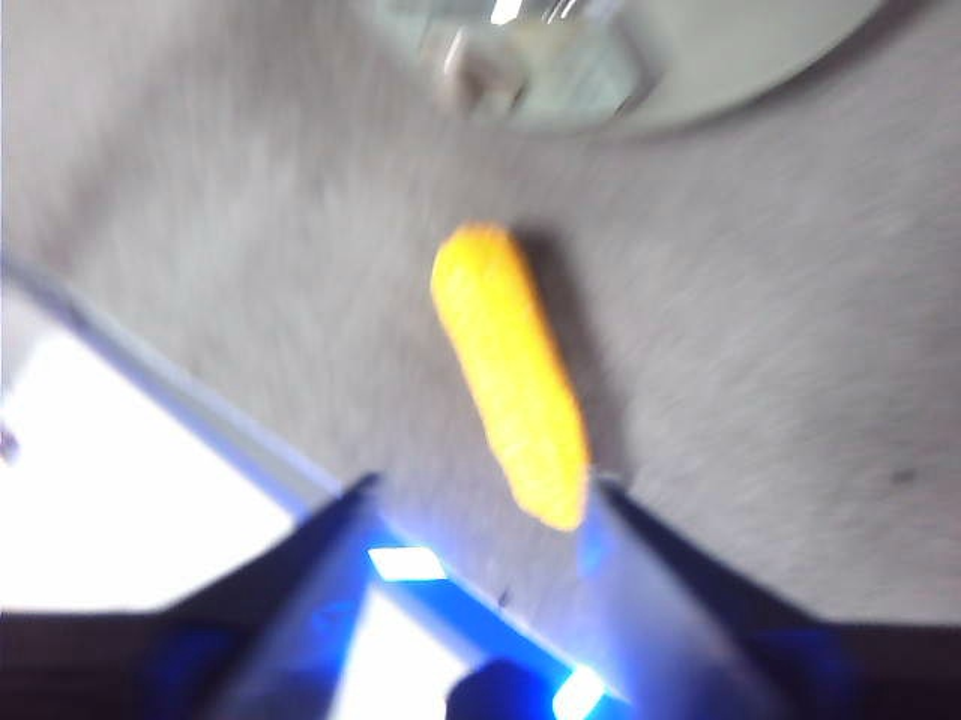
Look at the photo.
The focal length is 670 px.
- measured depth of the yellow corn: 287 millimeters
- lateral gap to the yellow corn: left 5 millimeters
